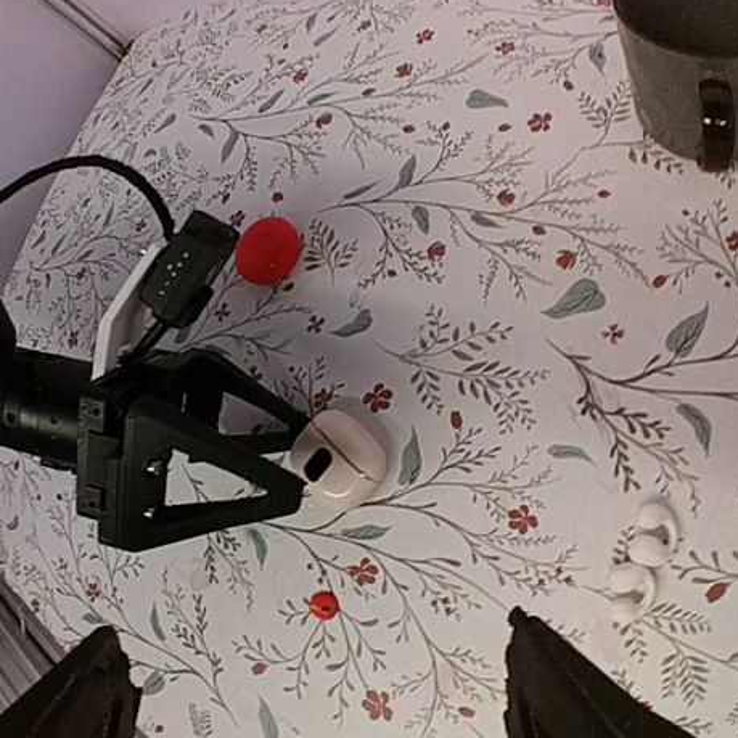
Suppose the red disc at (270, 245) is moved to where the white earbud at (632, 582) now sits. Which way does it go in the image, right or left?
right

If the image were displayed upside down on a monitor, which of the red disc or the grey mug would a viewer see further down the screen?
the grey mug

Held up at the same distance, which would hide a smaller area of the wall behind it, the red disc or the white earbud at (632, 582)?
the white earbud

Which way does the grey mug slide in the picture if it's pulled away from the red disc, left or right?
right

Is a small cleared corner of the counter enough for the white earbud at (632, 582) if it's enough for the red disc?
yes

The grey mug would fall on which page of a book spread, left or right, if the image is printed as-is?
right

